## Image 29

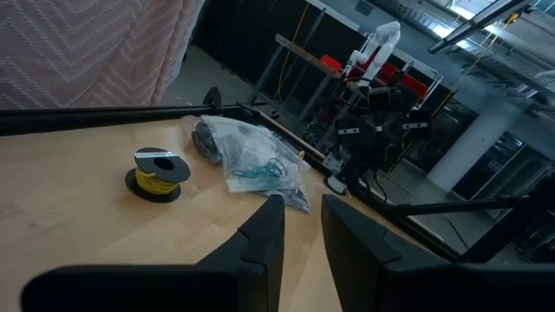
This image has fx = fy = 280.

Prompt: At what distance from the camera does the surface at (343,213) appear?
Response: ~9 cm

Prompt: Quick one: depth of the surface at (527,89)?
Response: ~483 cm

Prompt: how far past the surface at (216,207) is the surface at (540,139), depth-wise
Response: ~453 cm

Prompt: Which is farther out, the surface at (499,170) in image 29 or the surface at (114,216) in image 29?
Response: The surface at (499,170) in image 29

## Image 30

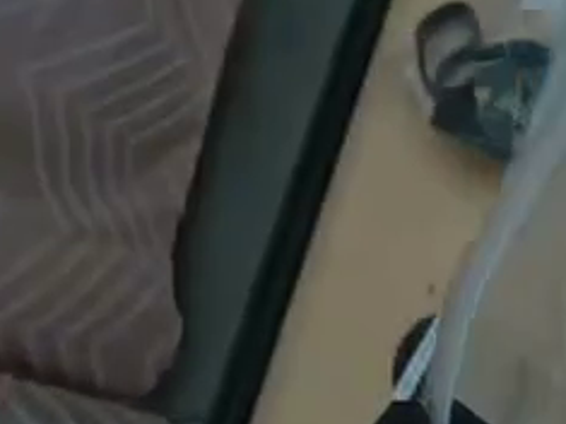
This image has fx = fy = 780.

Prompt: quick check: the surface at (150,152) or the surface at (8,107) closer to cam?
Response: The surface at (8,107)

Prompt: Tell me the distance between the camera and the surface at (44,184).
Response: ~114 cm

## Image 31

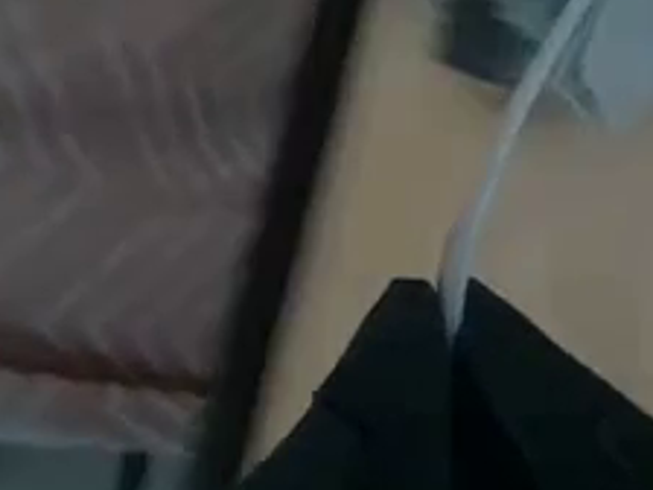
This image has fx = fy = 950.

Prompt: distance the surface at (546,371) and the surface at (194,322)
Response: ~106 cm

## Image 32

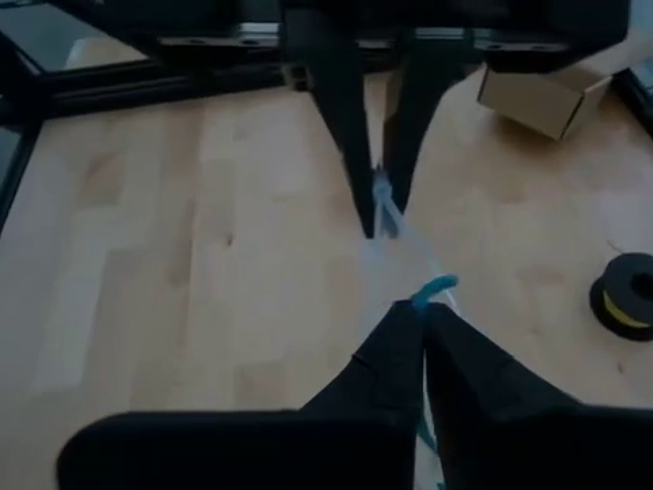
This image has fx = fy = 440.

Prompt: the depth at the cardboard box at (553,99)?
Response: ~42 cm

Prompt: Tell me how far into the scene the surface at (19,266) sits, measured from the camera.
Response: ~47 cm

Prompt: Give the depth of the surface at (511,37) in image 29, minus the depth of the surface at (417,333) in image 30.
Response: 374 cm

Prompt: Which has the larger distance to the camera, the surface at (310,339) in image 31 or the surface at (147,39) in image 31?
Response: The surface at (147,39) in image 31

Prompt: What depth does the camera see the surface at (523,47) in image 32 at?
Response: ~18 cm

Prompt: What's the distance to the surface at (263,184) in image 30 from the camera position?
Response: ~138 cm

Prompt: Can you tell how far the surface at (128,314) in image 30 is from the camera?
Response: ~122 cm

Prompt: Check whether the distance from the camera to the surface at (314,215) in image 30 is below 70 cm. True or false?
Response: True

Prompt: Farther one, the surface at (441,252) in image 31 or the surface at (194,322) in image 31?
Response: The surface at (194,322) in image 31

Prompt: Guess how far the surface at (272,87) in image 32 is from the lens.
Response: ~59 cm

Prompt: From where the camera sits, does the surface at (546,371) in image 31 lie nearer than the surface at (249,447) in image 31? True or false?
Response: True

